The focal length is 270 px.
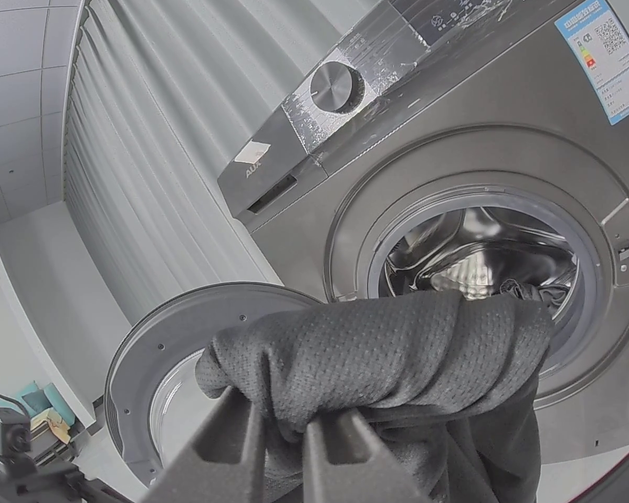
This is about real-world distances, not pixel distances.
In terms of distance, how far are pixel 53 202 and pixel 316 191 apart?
4.614 meters

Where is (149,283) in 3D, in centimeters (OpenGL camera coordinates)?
(-145.0, -31.7, -216.9)

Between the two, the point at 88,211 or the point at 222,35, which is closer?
the point at 222,35

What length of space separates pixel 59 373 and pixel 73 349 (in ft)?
2.591

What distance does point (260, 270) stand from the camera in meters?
1.287

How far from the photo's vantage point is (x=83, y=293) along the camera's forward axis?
2.923 meters

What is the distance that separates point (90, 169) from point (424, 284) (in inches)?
113.51

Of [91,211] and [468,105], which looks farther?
[91,211]

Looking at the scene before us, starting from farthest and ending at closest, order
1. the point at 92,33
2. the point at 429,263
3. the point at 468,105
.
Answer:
the point at 92,33
the point at 429,263
the point at 468,105

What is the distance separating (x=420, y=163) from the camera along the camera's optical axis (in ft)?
0.974

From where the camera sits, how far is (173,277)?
1.847 meters

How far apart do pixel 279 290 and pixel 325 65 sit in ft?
1.039

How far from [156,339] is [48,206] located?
4.436 metres

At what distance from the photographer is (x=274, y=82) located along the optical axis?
823mm

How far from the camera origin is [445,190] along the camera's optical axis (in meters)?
0.301

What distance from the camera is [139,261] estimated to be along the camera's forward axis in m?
2.108

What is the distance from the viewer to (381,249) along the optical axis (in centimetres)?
37.4

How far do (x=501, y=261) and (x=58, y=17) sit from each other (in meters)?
2.923

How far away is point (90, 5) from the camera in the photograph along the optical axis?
107.9cm

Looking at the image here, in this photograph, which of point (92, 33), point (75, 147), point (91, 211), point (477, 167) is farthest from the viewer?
point (91, 211)

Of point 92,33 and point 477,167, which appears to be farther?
point 92,33

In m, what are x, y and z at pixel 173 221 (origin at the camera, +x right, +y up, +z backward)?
(-0.855, 0.171, -1.514)

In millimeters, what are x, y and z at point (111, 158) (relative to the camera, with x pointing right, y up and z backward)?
(-1557, 684, -1660)
